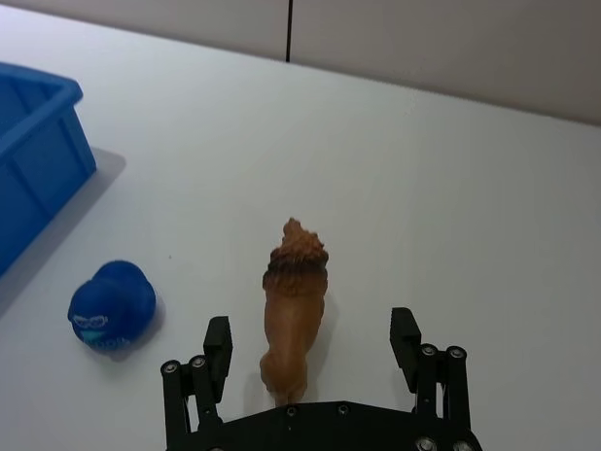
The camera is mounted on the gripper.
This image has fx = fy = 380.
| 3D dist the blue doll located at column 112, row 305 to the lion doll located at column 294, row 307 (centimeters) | 9.3 |
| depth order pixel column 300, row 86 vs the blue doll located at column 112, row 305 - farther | pixel column 300, row 86 |
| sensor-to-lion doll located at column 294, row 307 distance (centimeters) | 18.2 |
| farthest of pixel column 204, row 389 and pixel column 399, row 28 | pixel column 399, row 28 |
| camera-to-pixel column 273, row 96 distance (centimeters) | 39.3 |
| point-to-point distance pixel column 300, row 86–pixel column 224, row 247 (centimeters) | 21.9 |
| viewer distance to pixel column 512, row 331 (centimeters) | 24.4 |
